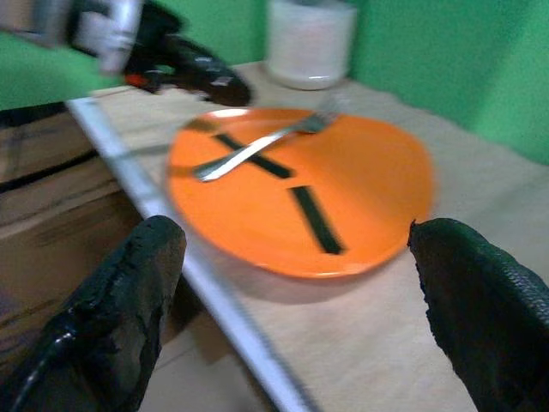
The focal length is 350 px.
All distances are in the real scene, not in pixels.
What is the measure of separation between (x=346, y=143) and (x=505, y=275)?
27.4cm

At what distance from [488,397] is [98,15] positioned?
0.250 meters

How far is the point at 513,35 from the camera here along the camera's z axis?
1.007 ft

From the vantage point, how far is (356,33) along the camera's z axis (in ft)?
1.473

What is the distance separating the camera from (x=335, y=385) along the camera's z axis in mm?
172

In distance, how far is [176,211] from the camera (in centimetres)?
27.0

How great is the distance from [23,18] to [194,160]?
146 millimetres

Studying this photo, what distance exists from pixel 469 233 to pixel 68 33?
0.238m

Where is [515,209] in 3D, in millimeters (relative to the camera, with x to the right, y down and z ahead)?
(195, 5, 277)

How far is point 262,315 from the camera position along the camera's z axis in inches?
7.99

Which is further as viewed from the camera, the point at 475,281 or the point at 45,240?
the point at 45,240

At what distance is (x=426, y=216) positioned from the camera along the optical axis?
0.807 ft

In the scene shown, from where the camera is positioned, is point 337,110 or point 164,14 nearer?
point 164,14

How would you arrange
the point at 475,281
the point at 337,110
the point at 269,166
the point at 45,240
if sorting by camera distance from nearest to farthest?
the point at 475,281
the point at 269,166
the point at 337,110
the point at 45,240

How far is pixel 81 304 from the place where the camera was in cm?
6.0

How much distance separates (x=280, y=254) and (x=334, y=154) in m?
0.135

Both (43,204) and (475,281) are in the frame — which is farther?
(43,204)

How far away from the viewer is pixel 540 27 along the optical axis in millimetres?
290

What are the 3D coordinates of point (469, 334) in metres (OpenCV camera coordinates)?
(0.042, 0.028, 0.073)

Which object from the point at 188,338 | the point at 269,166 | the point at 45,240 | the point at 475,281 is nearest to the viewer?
the point at 475,281

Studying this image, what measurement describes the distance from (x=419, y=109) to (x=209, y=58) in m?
0.275

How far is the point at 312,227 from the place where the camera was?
244 mm

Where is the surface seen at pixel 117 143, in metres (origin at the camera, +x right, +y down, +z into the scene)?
(-0.159, -0.060, 0.355)
